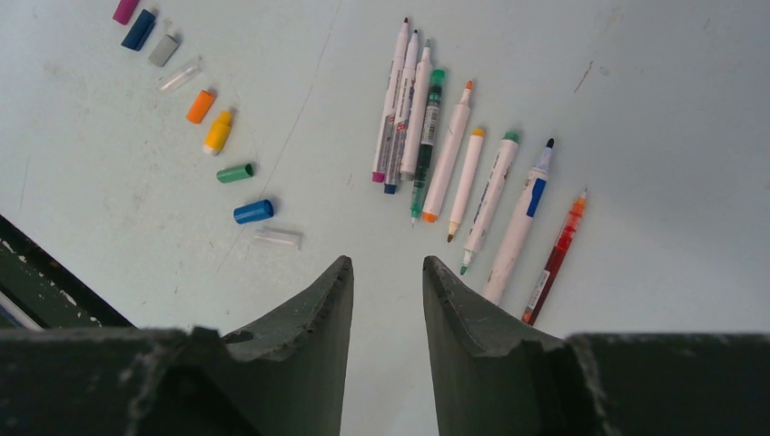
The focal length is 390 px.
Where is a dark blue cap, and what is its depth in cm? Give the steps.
Location: (258, 211)
Edges: (234, 218), (272, 207)
Apparent size = √((272 - 234)² + (218 - 207)²) = 40 px
True size ≈ 3.4 cm
Depth = focal length × true size / apparent size = 390 × 3.4 / 40 = 33.1 cm
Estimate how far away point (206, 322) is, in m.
0.358
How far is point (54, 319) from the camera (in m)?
0.400
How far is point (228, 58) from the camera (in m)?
0.355
